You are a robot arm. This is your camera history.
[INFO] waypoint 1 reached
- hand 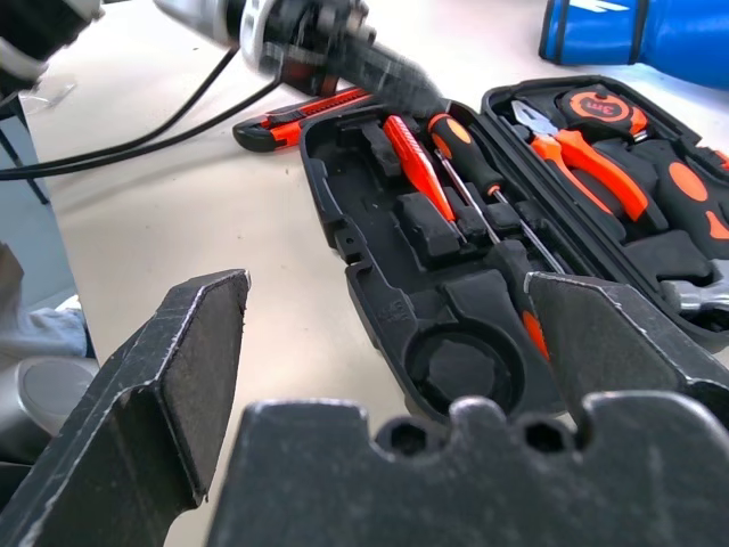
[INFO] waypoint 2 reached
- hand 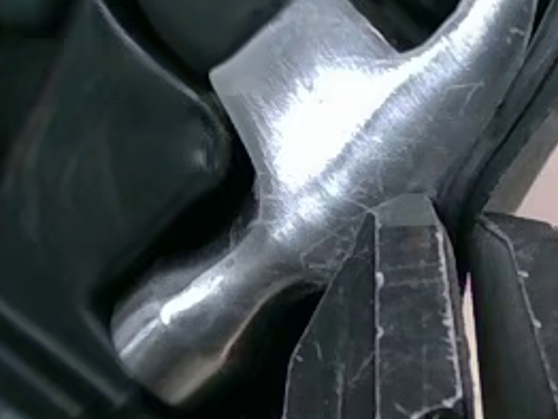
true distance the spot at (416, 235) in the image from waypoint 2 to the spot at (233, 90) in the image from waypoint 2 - 1 inch.
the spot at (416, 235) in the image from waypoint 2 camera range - 3 inches.
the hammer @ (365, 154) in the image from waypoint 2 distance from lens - 4 inches.
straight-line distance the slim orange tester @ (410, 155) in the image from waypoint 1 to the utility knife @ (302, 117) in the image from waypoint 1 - 4 inches.
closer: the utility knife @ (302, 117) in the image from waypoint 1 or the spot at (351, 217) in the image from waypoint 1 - The spot at (351, 217) in the image from waypoint 1.
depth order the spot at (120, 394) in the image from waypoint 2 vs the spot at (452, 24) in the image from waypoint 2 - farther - The spot at (120, 394) in the image from waypoint 2.
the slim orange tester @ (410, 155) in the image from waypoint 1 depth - 12 inches.
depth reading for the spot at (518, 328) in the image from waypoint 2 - 3 inches.
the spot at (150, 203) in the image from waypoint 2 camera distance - 4 inches.
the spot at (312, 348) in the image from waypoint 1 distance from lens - 9 inches.
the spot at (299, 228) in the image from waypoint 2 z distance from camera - 4 inches.
